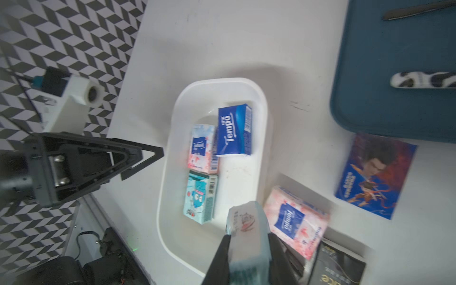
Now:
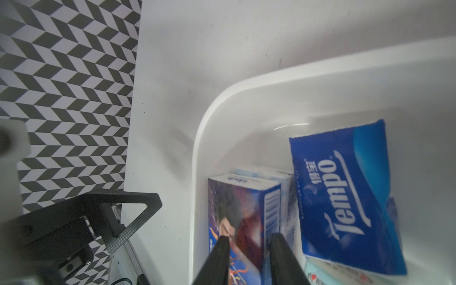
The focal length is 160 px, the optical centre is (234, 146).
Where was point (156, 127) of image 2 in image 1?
[139, 107]
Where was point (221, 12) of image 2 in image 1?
[188, 47]
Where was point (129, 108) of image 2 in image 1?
[114, 95]
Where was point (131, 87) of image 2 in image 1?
[119, 80]
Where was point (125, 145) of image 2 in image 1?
[105, 124]
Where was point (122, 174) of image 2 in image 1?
hidden
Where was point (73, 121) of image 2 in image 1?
hidden
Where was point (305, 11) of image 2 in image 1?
[221, 57]
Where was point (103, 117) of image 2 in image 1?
hidden
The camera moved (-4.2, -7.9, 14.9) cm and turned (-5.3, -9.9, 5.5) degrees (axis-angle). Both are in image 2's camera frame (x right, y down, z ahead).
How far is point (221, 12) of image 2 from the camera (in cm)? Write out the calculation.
Same point in image 1: (188, 47)
Lens distortion: small, but non-square pixels can throw off triangulation
Estimated depth ≈ 16.4 cm
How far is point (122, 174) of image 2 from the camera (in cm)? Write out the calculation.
Same point in image 1: hidden, so can't triangulate
Estimated depth ≈ 43.8 cm
